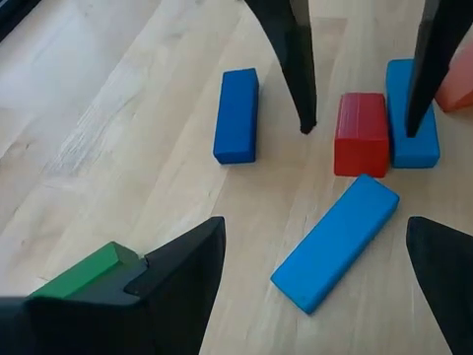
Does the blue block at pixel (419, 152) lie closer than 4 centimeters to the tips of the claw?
Nope
